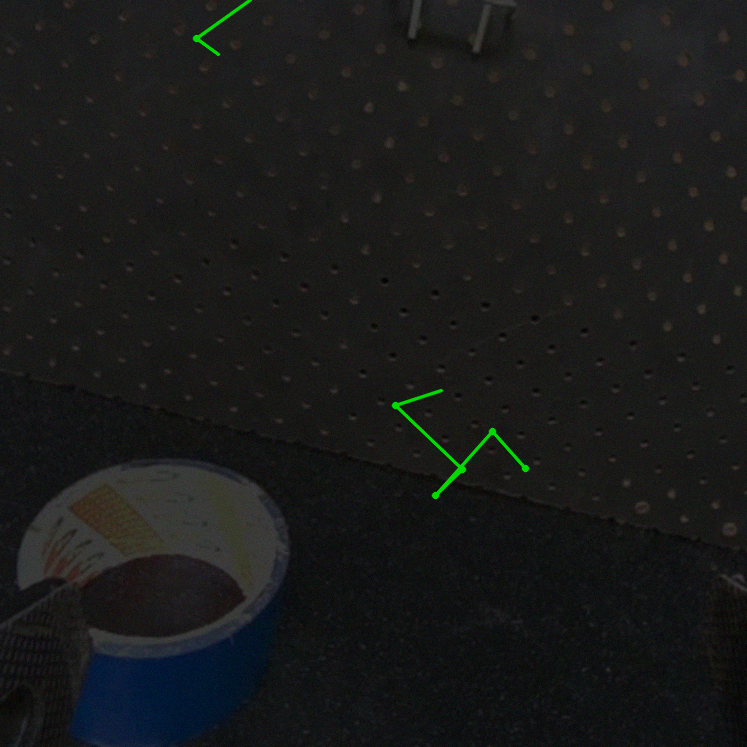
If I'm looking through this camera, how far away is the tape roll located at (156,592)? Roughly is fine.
Somewhere near 276 mm.
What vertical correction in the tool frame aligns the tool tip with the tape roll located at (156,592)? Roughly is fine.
Should be 134 mm down.
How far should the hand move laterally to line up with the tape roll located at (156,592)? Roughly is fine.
Roughly 101 mm to the left for the tape roll located at (156,592).
